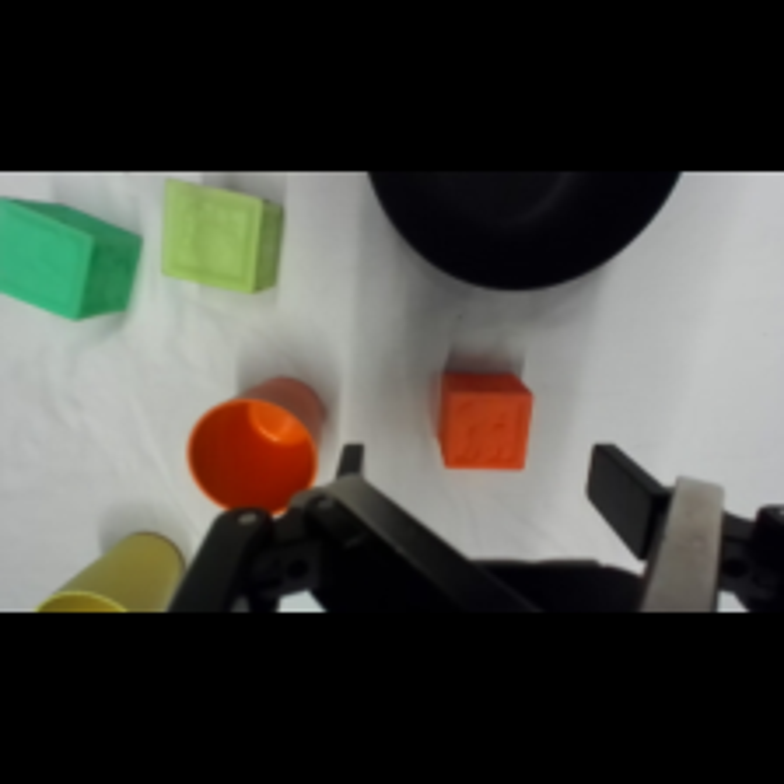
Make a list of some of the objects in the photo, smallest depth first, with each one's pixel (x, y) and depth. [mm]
teal green block: [222, 239], 245 mm
teal green block: [61, 260], 247 mm
red block: [484, 418], 269 mm
black bowl: [484, 229], 282 mm
orange cup: [260, 449], 319 mm
yellow cup: [141, 572], 321 mm

